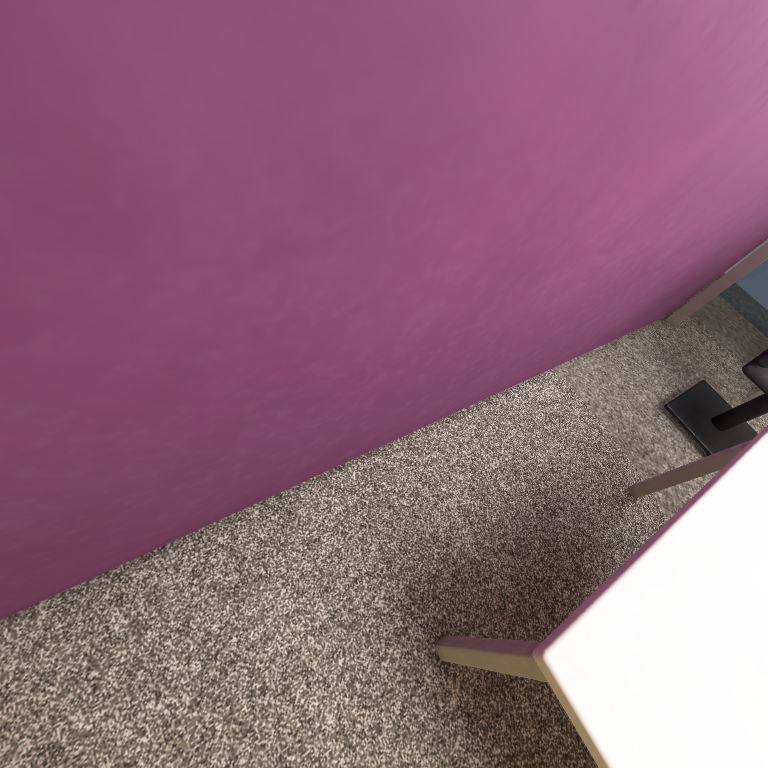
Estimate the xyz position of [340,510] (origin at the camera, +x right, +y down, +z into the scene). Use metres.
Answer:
(-0.180, 0.523, 1.563)

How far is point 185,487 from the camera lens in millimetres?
1019

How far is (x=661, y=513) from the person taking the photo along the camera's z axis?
77.88 inches

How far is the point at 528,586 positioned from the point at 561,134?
163.4cm

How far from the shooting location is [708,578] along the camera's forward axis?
0.989 meters

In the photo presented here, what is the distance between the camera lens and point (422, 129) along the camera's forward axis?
474 millimetres

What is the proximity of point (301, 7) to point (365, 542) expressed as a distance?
1.538 m

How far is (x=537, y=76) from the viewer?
19.49 inches

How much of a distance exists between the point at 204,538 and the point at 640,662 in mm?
1343

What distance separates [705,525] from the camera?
107.7cm

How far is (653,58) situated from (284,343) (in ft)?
2.424

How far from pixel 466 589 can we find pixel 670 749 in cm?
81.2

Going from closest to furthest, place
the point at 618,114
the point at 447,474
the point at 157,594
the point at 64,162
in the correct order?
the point at 64,162
the point at 618,114
the point at 157,594
the point at 447,474

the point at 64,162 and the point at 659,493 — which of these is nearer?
the point at 64,162

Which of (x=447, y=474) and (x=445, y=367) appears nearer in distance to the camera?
(x=445, y=367)

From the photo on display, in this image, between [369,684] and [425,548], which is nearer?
[369,684]

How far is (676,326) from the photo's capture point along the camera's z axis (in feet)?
9.706

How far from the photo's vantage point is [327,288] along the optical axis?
63.4 centimetres

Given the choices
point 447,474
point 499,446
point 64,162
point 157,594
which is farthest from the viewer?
point 499,446

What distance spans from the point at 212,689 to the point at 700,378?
10.877 ft

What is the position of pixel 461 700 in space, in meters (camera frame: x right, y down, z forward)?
(0.273, 1.114, 1.330)

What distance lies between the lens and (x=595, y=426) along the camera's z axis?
218.0cm

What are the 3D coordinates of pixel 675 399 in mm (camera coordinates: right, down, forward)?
(1826, 97, 2368)
